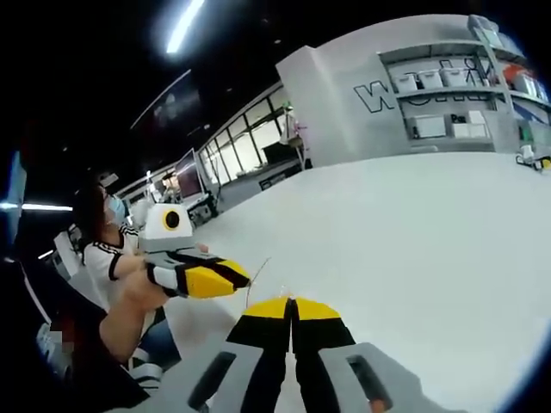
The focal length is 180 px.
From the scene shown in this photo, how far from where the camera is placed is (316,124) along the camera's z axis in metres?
2.553

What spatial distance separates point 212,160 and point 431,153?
232.35 inches

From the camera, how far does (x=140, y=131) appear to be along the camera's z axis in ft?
2.385

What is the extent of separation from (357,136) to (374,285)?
2559 mm

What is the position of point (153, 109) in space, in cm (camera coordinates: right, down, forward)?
(-71.1, -56.4, 65.6)

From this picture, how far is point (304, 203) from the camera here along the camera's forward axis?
2.096 ft

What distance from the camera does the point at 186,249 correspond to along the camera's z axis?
0.233 metres

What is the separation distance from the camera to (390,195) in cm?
44.4

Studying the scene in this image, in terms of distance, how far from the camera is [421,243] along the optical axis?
23.6 cm

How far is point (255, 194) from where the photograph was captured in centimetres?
265.2

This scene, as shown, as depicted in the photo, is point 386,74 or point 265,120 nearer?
point 386,74

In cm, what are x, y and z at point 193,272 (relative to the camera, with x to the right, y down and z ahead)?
(-8.8, 5.5, 15.0)

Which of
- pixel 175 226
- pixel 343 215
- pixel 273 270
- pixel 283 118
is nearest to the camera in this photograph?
pixel 175 226

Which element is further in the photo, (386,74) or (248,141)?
(248,141)

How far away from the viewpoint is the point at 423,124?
1463 millimetres

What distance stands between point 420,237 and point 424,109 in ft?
7.864

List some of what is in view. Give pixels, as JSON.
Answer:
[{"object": "bag", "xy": [252, 284]}]

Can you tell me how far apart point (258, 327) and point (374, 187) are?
58.9 cm
